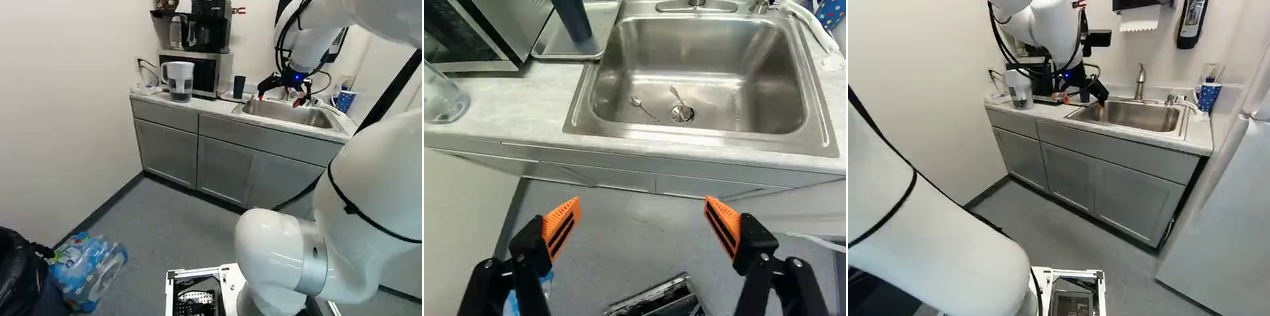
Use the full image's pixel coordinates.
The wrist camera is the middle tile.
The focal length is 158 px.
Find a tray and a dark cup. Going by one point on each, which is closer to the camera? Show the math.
Tray: pixel (605, 19), depth ≈ 51.9 cm
Dark cup: pixel (574, 18), depth ≈ 43.4 cm
Depths: 43.4 < 51.9
Closer to the camera: dark cup
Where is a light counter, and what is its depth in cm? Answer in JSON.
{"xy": [509, 99], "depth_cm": 45.8}
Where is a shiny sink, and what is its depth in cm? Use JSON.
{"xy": [713, 59], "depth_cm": 59.5}
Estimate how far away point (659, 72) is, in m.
0.663
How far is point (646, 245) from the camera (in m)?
1.092
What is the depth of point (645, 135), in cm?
37.6
